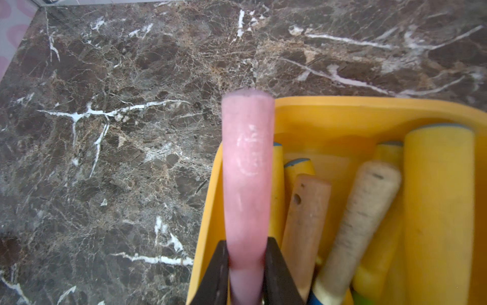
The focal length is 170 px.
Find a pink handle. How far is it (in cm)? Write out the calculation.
Location: (242, 207)
Edge pixels: (223, 197), (270, 197)
Size in the image = 270 - 223 = 47 px
True size ≈ 1.9 cm
Depth = focal length × true size / size in the image = 170 × 1.9 / 47 = 6.9 cm
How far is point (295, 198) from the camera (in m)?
0.112
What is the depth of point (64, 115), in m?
0.268
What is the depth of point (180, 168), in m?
0.195
